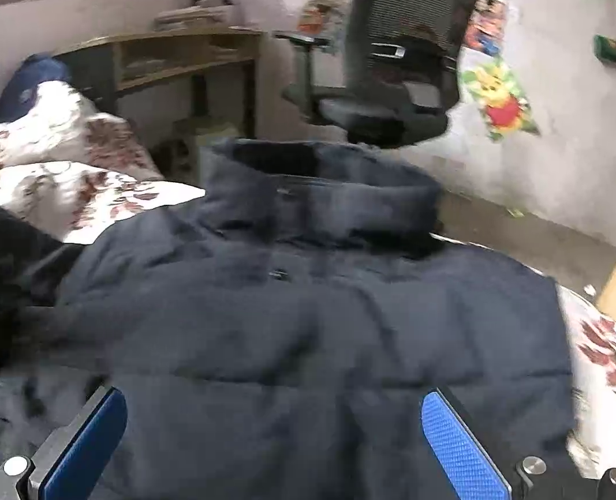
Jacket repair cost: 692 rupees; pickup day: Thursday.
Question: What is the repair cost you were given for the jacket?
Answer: 692 rupees

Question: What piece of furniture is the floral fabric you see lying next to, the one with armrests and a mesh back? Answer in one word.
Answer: Chair

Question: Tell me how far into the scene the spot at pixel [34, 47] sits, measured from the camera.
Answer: 711 millimetres

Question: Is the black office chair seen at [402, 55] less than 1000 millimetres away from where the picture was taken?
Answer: Yes

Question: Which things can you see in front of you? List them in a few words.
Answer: Jacket, floral bedding, office chair, desk, wall pictures

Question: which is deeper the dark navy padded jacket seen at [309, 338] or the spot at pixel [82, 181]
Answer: The spot at pixel [82, 181]

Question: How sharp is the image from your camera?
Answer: The image is somewhat soft and blurry, with little fine detail.

